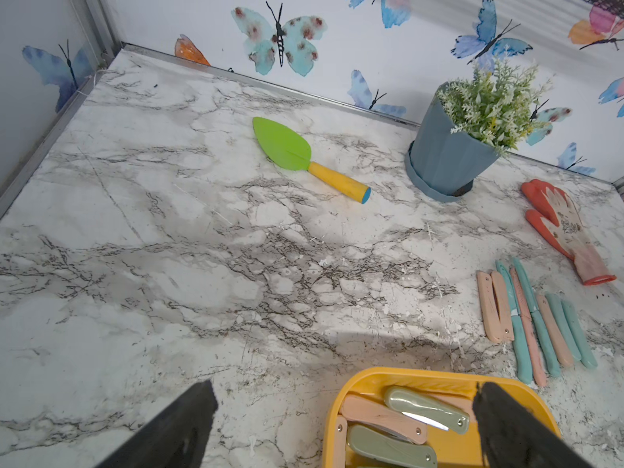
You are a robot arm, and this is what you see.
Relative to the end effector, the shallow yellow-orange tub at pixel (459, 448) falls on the right.
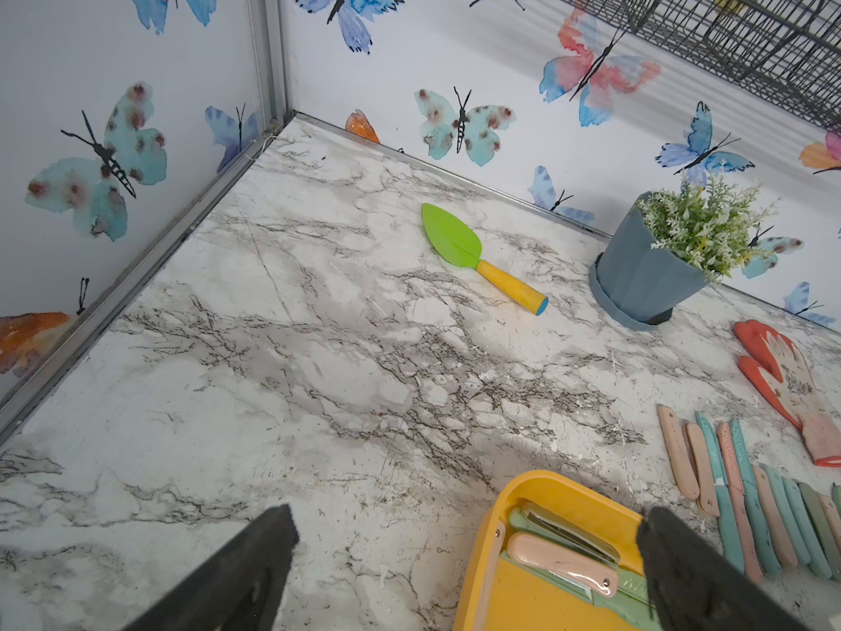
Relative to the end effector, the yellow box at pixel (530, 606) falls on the right.
